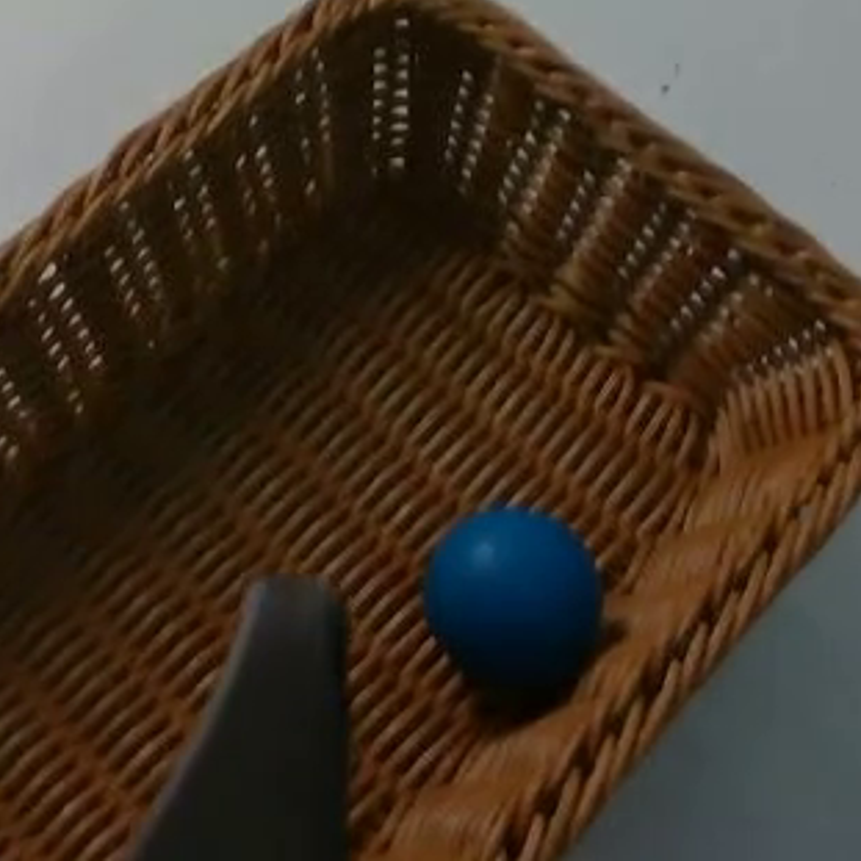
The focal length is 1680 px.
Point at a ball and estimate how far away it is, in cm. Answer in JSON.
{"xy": [516, 596], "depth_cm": 41.6}
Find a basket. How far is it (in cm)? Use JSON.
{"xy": [269, 449], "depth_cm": 48.1}
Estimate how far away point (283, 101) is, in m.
0.486
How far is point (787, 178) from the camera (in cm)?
55.1
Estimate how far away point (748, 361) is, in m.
0.473
